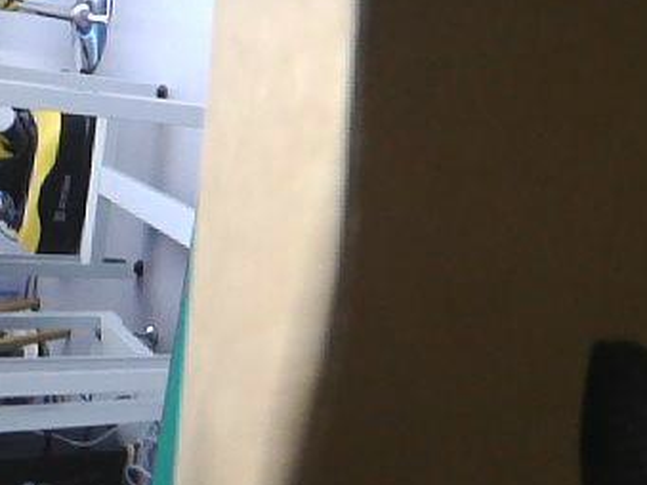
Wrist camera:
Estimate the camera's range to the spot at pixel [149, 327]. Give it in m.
Roughly 2.796 metres

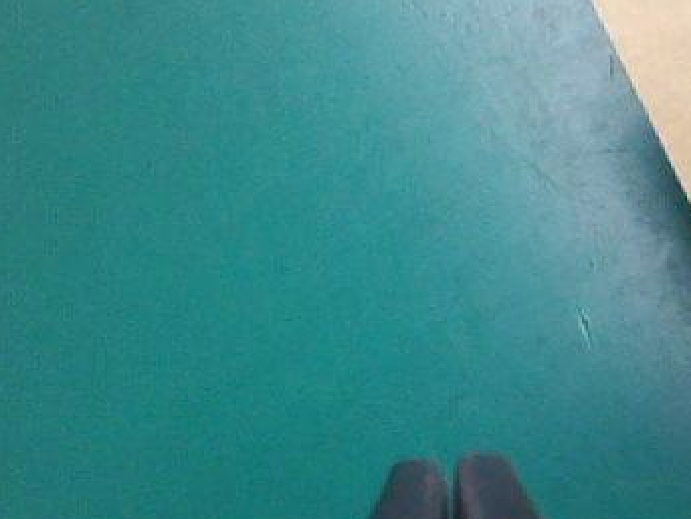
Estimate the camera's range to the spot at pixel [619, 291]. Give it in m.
Roughly 0.255 metres

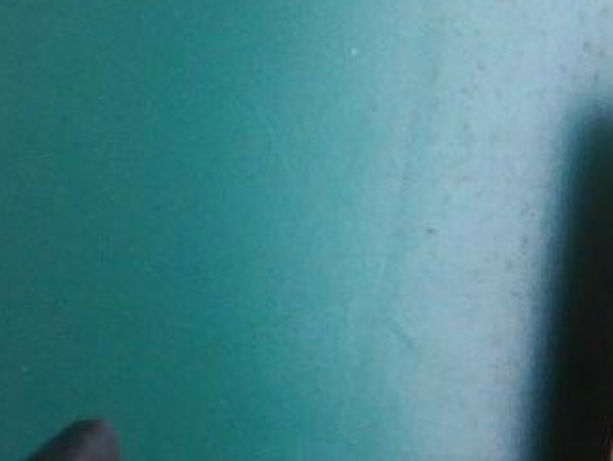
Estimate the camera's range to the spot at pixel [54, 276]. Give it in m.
Roughly 0.347 metres

